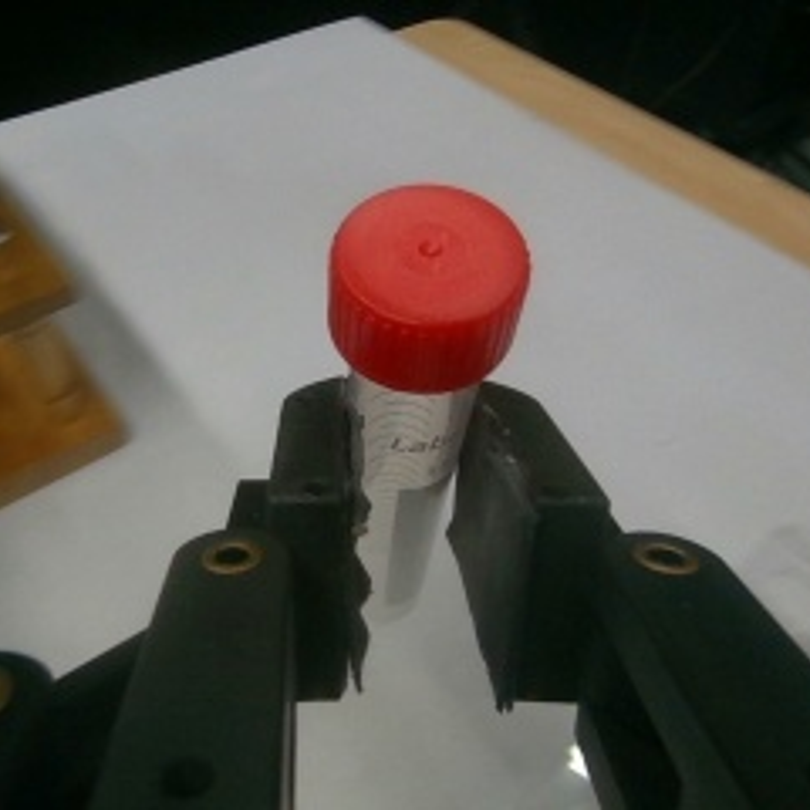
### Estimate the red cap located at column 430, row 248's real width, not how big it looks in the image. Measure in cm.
1.6 cm

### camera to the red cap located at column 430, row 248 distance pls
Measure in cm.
6.4 cm

